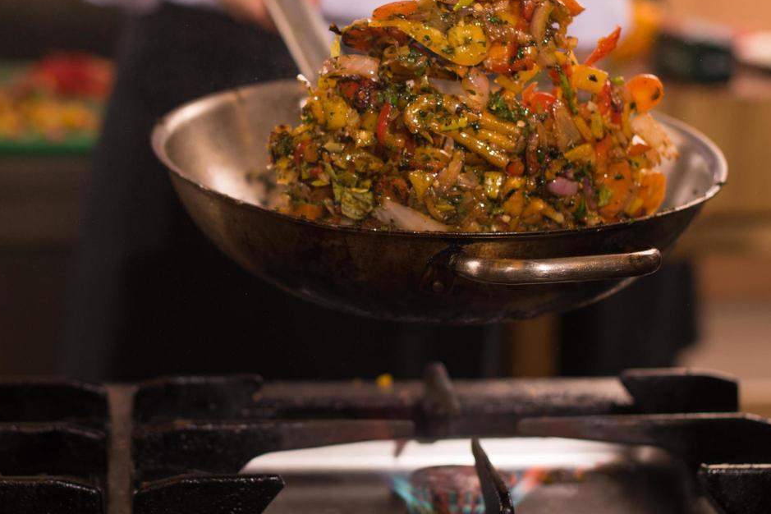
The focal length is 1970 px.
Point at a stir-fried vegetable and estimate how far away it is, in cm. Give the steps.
Pixel: (472, 115)
Edge pixels: (281, 126), (658, 126)
Size in pixels = 658 - 281 = 377 px
Physical size: about 20.7 cm
Distance = focal length * physical size / size in pixels = 1970 * 20.7 / 377 = 108.2 cm
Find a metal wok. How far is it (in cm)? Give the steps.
Pixel: (410, 259)
Edge pixels: (176, 187), (660, 263)
Size in pixels = sqrt((660 - 176)^2 + (263 - 187)^2) = 490 px
Physical size: about 26.7 cm
Distance = focal length * physical size / size in pixels = 1970 * 26.7 / 490 = 107.3 cm
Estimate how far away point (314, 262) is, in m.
1.073
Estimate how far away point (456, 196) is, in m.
1.064
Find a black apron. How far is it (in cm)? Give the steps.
Pixel: (181, 271)
Edge pixels: (120, 50), (306, 378)
Size in pixels = sqrt((306 - 120)^2 + (378 - 50)^2) = 377 px
Physical size: about 30.3 cm
Distance = focal length * physical size / size in pixels = 1970 * 30.3 / 377 = 158.3 cm
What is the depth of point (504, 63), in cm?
107.5
